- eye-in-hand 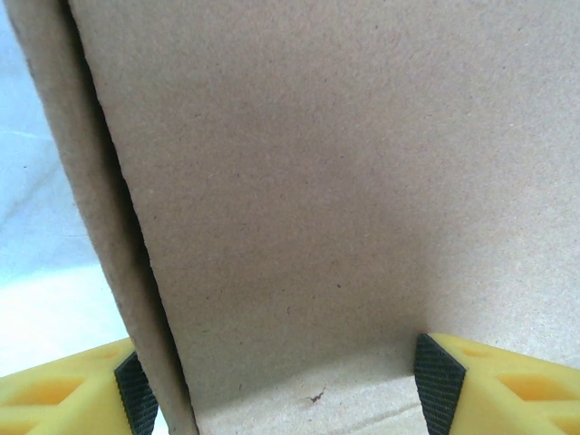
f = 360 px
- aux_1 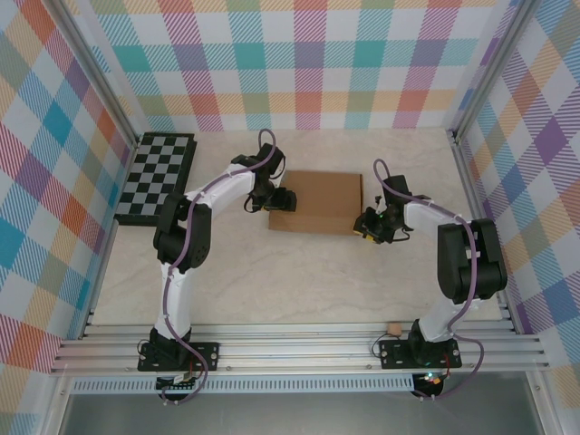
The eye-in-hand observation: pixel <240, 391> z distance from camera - 8.7 centimeters
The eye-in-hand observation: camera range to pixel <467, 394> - 6.7 centimeters
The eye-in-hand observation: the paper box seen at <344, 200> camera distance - 7.4 centimeters
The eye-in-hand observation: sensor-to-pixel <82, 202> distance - 6.0 centimeters
